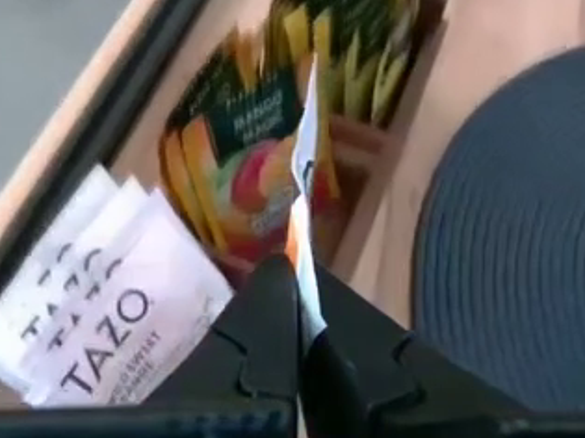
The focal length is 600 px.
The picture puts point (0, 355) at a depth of 16 cm.
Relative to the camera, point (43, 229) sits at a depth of 25 cm.
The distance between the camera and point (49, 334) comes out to 17 cm.
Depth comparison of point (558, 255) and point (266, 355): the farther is point (558, 255).
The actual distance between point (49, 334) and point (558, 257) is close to 22 cm.
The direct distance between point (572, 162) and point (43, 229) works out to 25 cm.
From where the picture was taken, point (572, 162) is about 31 cm away.
